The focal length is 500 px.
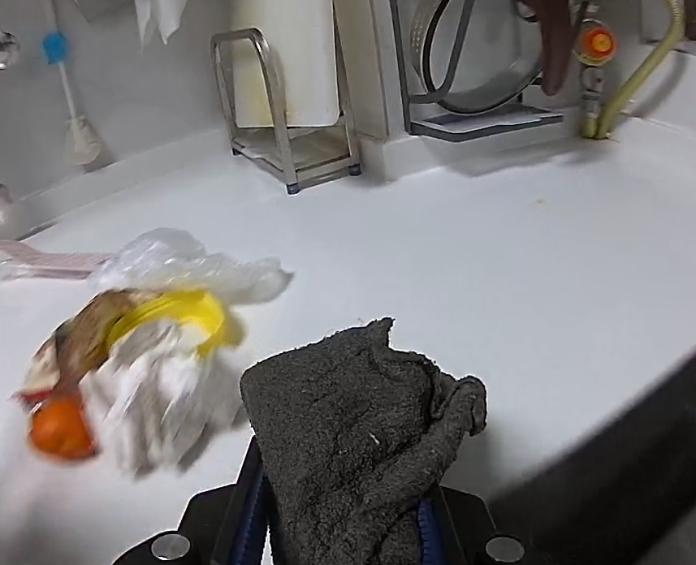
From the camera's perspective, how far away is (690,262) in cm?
30.9

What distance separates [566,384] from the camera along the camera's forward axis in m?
0.229

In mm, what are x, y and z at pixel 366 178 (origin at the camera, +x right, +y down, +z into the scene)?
(19, -105, 497)

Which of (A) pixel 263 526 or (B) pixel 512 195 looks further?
(B) pixel 512 195

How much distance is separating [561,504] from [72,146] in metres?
0.638

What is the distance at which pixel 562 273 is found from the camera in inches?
12.37

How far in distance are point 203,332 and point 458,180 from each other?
0.288 metres

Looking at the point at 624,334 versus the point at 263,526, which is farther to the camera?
the point at 624,334

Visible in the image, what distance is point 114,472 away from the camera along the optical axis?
21.3cm

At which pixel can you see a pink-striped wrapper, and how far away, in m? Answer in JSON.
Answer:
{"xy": [41, 261], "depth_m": 0.425}

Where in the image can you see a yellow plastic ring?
(179,308)

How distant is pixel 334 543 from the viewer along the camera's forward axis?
9.1 cm

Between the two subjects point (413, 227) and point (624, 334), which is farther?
point (413, 227)

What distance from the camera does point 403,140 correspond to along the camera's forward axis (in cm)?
47.2

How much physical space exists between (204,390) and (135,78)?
0.517 metres

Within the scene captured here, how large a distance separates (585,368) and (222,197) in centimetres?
40.1

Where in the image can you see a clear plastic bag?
(188, 269)

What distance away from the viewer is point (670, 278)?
0.965 ft

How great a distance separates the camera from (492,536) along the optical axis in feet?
0.254

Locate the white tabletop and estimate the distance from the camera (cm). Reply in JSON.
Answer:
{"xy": [536, 289], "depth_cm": 30.1}

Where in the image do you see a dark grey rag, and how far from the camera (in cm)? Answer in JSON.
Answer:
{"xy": [361, 459], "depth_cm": 10.1}

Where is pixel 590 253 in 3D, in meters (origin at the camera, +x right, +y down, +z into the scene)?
(0.175, -0.024, 0.332)

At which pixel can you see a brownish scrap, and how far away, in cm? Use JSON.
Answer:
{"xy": [86, 329], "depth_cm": 26.5}
